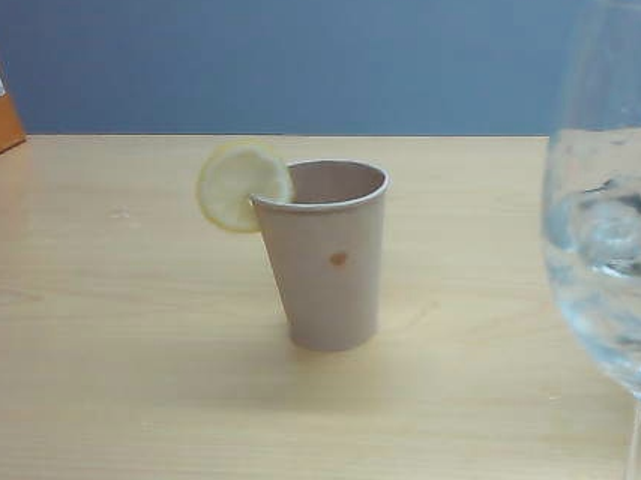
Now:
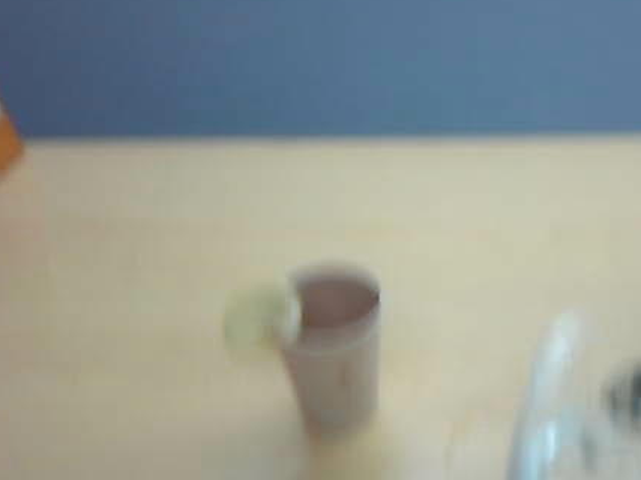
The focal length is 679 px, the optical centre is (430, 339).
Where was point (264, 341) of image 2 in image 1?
[251, 219]
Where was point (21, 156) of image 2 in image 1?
[22, 143]
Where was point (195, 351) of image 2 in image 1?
[179, 284]
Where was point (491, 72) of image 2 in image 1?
[502, 58]
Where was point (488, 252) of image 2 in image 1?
[501, 209]
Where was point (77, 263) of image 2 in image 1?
[63, 218]
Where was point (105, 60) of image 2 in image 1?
[114, 45]
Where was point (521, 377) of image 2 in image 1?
[540, 304]
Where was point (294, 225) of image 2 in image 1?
hidden
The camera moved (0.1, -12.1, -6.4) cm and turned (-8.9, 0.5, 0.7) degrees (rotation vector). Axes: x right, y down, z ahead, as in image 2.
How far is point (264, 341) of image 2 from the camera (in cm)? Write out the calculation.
Match in image 1: (251, 219)
Lens distortion: small
Without the rotation = (251, 219) rotated by (8.9, -0.5, -0.7) degrees = (235, 108)
Parallax in y = 108 - 341 = -233 px
Pixels from centre = 108 - 339 = -231 px
Depth = (focal length * move down - pixels from centre * move ahead) / parallax = (679 * (-12.1) - (-231) * (-6.4)) / (-233) = (-8215.9 - 1478.4) / (-233) = -9694.3 / (-233) = 41.6 cm
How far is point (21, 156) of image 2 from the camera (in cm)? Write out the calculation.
Match in image 1: (22, 143)
Lens distortion: small
Without the rotation = (22, 143) rotated by (8.9, -0.5, -0.7) degrees = (-14, 26)
Parallax in y = 26 - 156 = -130 px
Pixels from centre = 26 - 339 = -313 px
Depth = (focal length * move down - pixels from centre * move ahead) / parallax = (679 * (-12.1) - (-313) * (-6.4)) / (-130) = (-8215.9 - 2003.2) / (-130) = -10219.1 / (-130) = 78.6 cm
